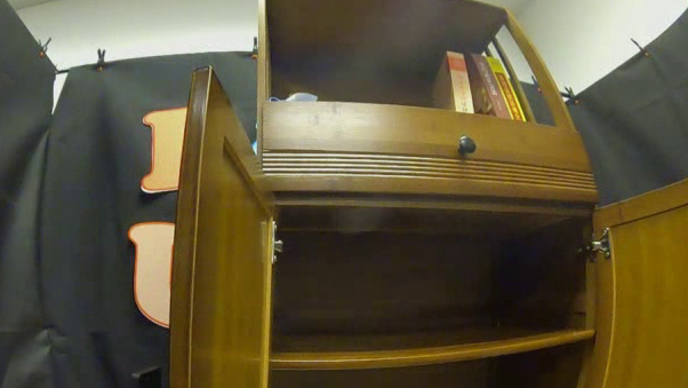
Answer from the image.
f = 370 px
closest to lens, the spot at (x=56, y=167) or the spot at (x=453, y=137): The spot at (x=453, y=137)
closest to lens, the spot at (x=114, y=341) or the spot at (x=533, y=212): The spot at (x=533, y=212)
closest to lens, the spot at (x=508, y=338) or the spot at (x=524, y=243): The spot at (x=508, y=338)
the spot at (x=40, y=18) range from camera: 1.83 meters
real distance the spot at (x=453, y=137) to the spot at (x=40, y=18): 3.14 meters
estimated 3D distance, the spot at (x=524, y=243) to the spot at (x=533, y=212): 0.30 meters
line length the spot at (x=114, y=341) to the spot at (x=56, y=167): 0.62 meters
